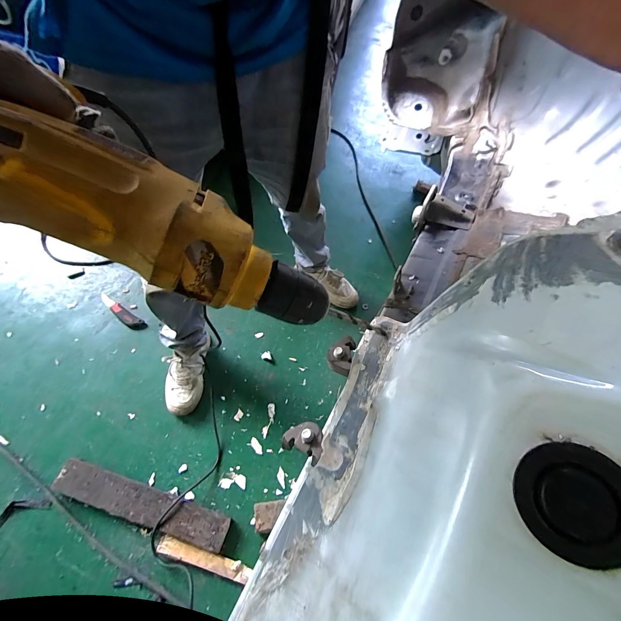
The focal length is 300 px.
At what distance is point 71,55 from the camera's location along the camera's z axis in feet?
1.07

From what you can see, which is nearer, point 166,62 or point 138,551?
point 166,62

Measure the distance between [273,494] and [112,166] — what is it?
867 mm

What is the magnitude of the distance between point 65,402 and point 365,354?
1053 mm

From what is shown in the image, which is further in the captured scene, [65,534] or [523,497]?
[65,534]

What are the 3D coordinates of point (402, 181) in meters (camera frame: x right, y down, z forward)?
(0.458, -0.641, 1.479)

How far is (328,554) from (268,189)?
2.205ft

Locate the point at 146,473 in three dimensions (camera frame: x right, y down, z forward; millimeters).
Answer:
(-448, 445, 813)

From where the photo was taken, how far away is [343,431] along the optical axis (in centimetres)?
21.4

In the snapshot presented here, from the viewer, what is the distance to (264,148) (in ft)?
1.67

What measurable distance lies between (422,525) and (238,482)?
83.8 cm

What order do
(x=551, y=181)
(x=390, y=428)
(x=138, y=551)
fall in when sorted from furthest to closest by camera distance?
(x=138, y=551)
(x=551, y=181)
(x=390, y=428)

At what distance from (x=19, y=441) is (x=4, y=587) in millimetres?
339

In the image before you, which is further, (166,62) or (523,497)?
(166,62)

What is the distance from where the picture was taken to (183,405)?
85.5cm

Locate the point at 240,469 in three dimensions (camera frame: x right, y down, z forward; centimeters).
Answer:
(-19.6, 44.3, 83.2)

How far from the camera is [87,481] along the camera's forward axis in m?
0.78

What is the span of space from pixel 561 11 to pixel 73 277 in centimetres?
136.7

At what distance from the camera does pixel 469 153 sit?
0.68m

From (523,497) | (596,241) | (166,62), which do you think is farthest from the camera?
(166,62)

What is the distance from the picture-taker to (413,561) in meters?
0.11

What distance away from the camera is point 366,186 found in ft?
4.69

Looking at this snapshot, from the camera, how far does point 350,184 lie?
1461mm
